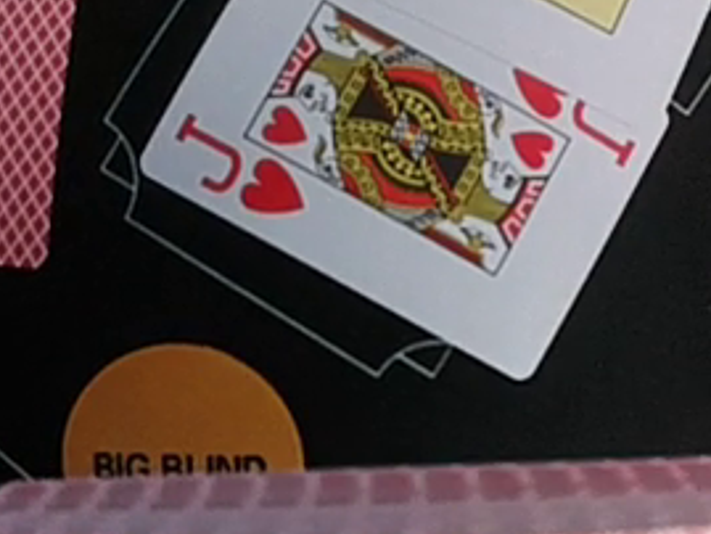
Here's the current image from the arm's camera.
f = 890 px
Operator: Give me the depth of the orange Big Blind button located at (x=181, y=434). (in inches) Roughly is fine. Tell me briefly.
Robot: I'd say 7 inches.
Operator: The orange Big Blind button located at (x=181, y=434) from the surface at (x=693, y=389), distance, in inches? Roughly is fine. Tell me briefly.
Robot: I'd say 4 inches.
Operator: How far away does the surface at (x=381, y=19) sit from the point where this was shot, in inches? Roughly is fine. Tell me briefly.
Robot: The surface at (x=381, y=19) sits about 7 inches away.
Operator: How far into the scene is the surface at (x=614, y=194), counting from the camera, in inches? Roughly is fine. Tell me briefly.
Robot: It's roughly 7 inches from the lens.
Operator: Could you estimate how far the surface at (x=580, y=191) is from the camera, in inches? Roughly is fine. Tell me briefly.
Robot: Maybe 7 inches.
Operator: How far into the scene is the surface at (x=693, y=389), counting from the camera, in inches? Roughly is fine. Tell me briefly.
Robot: Somewhere near 7 inches.
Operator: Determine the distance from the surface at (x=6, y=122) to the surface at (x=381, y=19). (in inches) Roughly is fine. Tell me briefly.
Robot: They're about 3 inches apart.
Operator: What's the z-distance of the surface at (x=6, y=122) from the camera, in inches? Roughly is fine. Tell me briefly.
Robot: 7 inches or so.
